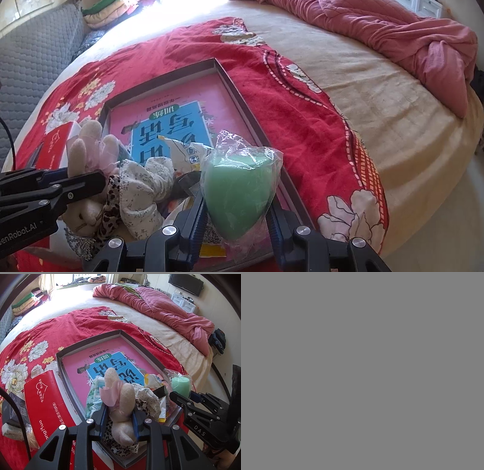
Q1. So how far away from us is the shallow grey tray located at (90, 340) in this picture?
A1. The shallow grey tray located at (90, 340) lies at roughly 24.9 centimetres from the camera.

Q2. Which is closer to where the photo was taken from, the red floral blanket located at (60, 323) or the cream plush bunny located at (122, 399)?
A2. Looking at the red floral blanket located at (60, 323) and the cream plush bunny located at (122, 399), the camera sits closer to the cream plush bunny.

Q3. please estimate depth for the point at (44, 406)
A3. Seen from the camera, the point at (44, 406) lies at a depth of 8.9 centimetres.

Q4. I'm checking: the point at (65, 332) further than 10 centimetres from the camera?
A4. Yes.

Q5. What distance is the glossy pink book cover located at (108, 358) from the camera at?
A5. The glossy pink book cover located at (108, 358) is at a depth of 24.7 centimetres.

Q6. the red tissue pack located at (43, 402) further than 22 centimetres from cam
A6. No.

Q7. How far away from the viewer does the point at (102, 450) sit?
A7. The point at (102, 450) sits 9.7 centimetres from the camera.

